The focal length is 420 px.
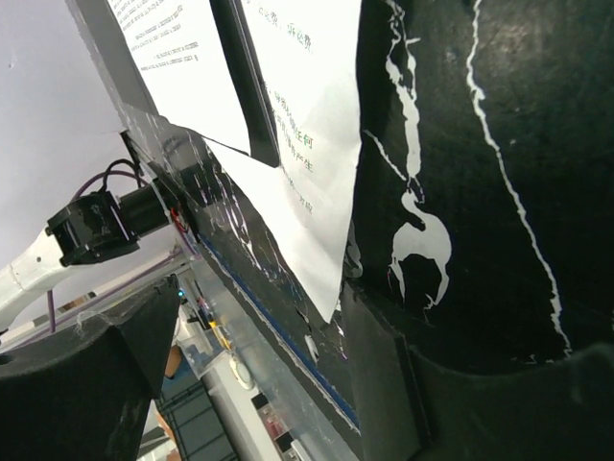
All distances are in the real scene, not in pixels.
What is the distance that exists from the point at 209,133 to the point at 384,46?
0.135m

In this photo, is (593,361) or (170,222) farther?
(170,222)

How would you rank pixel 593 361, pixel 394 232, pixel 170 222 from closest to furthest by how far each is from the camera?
pixel 593 361 → pixel 394 232 → pixel 170 222

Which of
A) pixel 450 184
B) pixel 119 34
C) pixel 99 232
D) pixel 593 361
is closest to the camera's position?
pixel 593 361

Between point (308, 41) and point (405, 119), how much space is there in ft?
0.108

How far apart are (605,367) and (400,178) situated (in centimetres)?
6.6

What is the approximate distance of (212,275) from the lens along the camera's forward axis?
22.81 inches

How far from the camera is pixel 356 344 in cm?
12.7

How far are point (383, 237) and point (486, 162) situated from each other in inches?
1.83

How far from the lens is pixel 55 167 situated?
76.0 cm

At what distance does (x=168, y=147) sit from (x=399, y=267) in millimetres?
322

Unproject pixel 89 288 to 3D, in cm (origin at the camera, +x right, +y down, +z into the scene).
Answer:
(-44.0, 11.8, 81.0)

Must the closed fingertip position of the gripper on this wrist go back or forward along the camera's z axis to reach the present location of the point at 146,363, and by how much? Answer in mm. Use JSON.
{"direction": "back", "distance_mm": 38}

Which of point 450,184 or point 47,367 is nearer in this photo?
point 47,367

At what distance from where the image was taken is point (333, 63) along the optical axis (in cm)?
9.5

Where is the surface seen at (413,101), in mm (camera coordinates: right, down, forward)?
(21, -25, 83)

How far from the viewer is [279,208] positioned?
0.567 feet

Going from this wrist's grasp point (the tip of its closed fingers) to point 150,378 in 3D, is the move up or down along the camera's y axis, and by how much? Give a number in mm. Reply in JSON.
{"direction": "down", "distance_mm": 22}

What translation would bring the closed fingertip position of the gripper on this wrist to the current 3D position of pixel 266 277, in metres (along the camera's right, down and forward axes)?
(-0.010, 0.012, 0.133)

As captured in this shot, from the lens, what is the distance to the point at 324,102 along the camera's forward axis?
0.342ft

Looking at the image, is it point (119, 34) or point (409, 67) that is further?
point (119, 34)

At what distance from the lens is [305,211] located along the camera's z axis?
0.479 feet

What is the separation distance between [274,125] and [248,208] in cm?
9.6

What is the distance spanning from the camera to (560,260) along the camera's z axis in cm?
7.2

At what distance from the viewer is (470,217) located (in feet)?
0.280

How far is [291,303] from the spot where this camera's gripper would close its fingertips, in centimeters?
11.1

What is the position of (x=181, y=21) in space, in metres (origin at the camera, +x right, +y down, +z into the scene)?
(-0.052, -0.086, 0.169)
